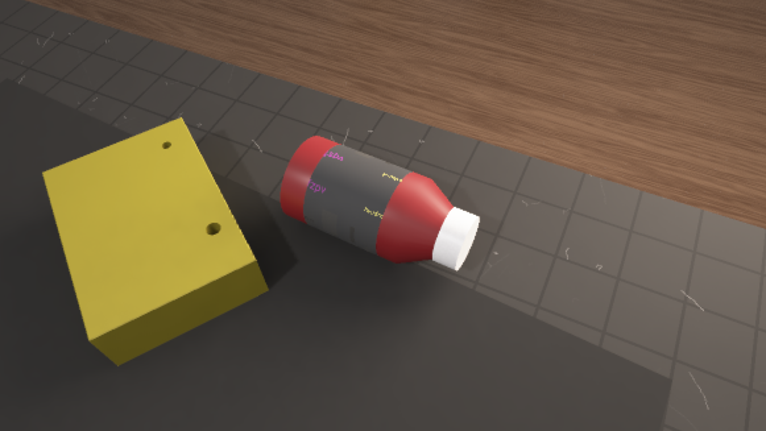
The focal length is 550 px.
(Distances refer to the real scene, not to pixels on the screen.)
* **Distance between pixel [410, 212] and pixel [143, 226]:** 14.1cm
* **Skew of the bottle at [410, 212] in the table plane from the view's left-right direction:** 28°
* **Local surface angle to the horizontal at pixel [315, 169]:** 19°
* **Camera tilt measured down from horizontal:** 54°
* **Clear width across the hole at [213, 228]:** 0.8cm
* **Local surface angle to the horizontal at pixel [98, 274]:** 0°
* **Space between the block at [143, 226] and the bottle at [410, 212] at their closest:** 2.5cm
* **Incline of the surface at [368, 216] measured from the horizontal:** 48°
